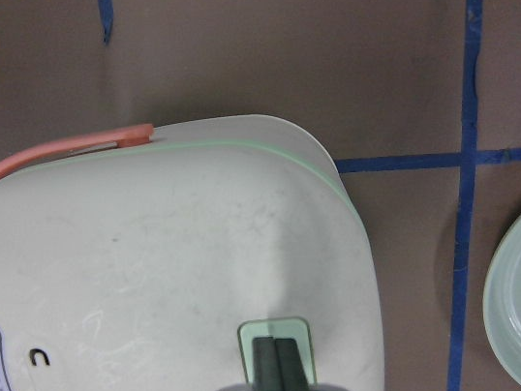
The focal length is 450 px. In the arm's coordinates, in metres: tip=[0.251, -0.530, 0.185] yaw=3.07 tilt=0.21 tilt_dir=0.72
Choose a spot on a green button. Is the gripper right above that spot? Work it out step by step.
Green button: at (274, 335)
Where the gripper would land: (293, 221)
Error right in the picture ≈ 0.000 m
Error up in the picture ≈ 0.012 m (as if seen from straight overhead; perspective puts the point's pixel below the landing spot)
Picture right, in the arm's axes = (cos(yaw), sin(yaw)) = (cos(3.07), sin(3.07)) = (-0.997, 0.072)
Picture up, in the arm's axes = (-sin(yaw), cos(yaw)) = (-0.072, -0.997)
Move = error right × picture right + error up × picture up = 0.000 × (-0.997, 0.072) + 0.012 × (-0.072, -0.997) = (-0.001, -0.012) m
Target = tip + move = (0.251, -0.530) + (-0.001, -0.012) = (0.250, -0.542) m
Length of the move = √((-0.001)² + (-0.012)²) = 0.012 m
Lined up (within 0.02 m)? 0.012 < 0.02, so yes
